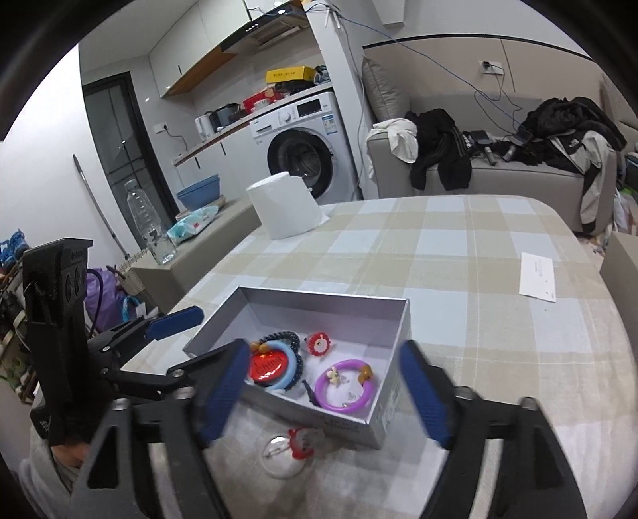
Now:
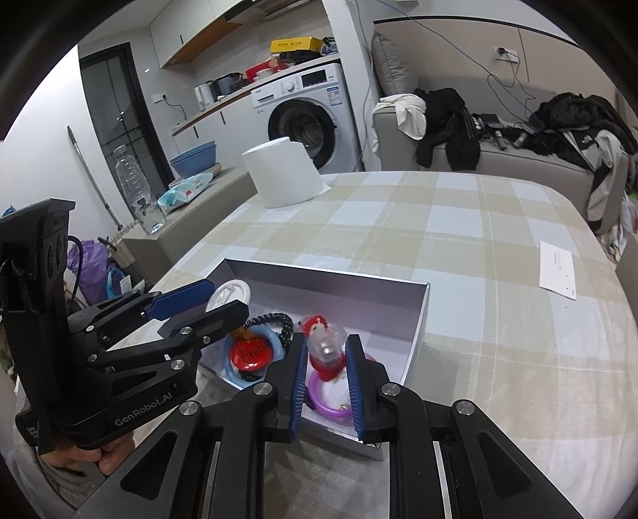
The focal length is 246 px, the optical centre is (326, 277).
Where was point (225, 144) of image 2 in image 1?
[227, 175]
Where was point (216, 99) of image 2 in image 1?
[216, 130]
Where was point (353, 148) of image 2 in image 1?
[350, 175]
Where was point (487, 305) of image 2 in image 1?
[470, 314]
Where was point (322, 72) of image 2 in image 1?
[316, 101]
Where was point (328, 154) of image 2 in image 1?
[326, 182]
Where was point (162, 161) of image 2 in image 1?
[166, 191]
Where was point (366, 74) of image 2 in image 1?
[358, 101]
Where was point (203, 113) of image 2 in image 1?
[203, 144]
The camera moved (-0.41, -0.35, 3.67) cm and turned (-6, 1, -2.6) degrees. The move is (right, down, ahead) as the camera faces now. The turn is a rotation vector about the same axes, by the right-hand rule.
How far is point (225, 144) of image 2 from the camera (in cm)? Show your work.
In image 1: (227, 175)
Lens distortion: too large to triangulate
Depth ~ 160.1 cm
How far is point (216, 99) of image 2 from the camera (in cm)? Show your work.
In image 1: (216, 130)
Lens distortion: too large to triangulate
Depth ~ 138.7 cm
